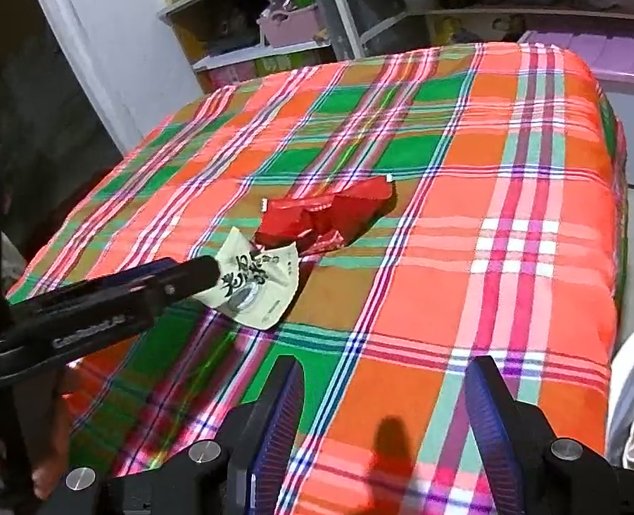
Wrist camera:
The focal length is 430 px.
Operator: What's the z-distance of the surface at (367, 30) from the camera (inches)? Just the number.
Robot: 41.5
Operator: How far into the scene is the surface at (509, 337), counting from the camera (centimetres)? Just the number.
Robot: 17.4
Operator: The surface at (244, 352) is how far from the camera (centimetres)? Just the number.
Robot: 23.2
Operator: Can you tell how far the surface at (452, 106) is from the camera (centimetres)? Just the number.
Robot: 34.2
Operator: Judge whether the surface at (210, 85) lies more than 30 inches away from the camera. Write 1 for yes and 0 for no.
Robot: 1
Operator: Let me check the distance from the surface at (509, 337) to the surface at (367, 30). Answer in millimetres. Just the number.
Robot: 1094
